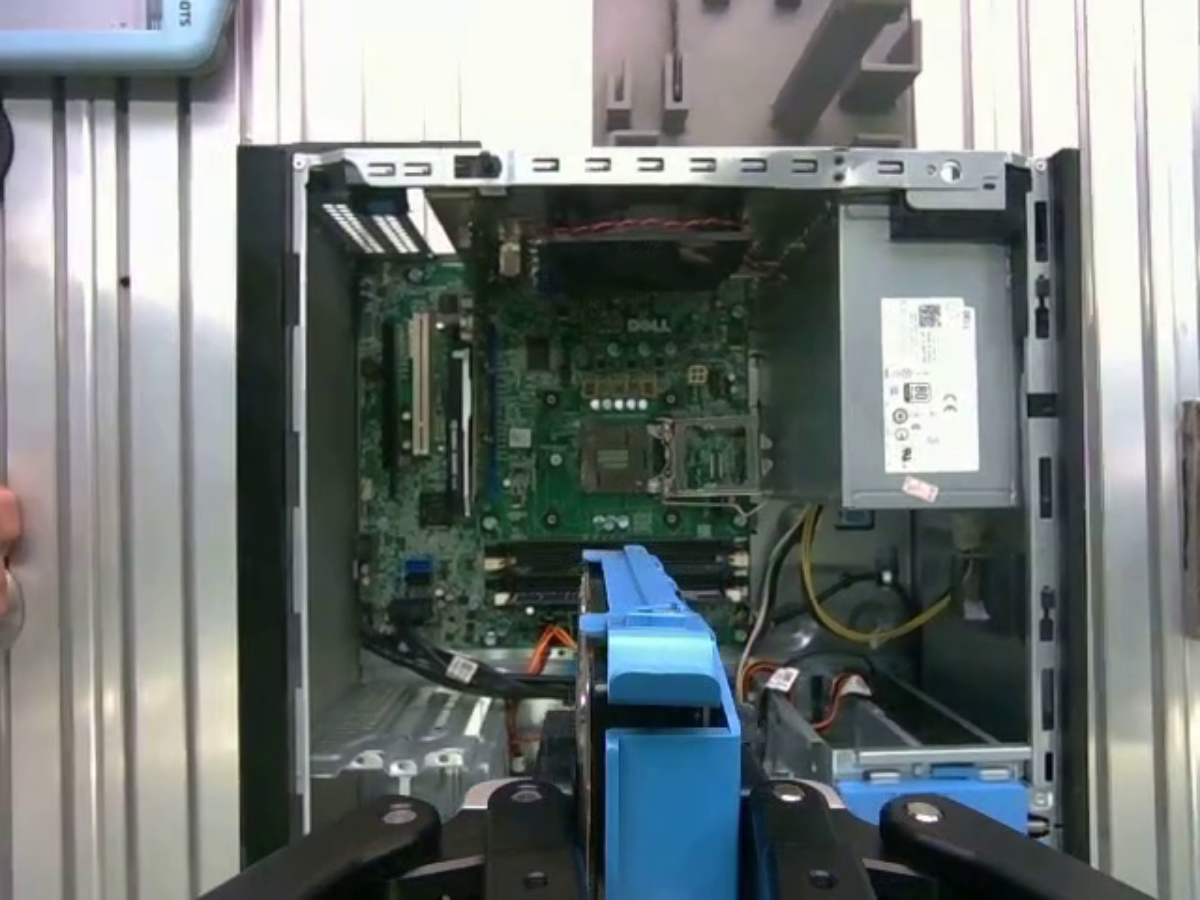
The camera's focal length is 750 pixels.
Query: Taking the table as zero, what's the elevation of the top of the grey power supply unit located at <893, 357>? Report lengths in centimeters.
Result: 16.2
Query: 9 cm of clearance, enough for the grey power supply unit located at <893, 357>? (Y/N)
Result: N.
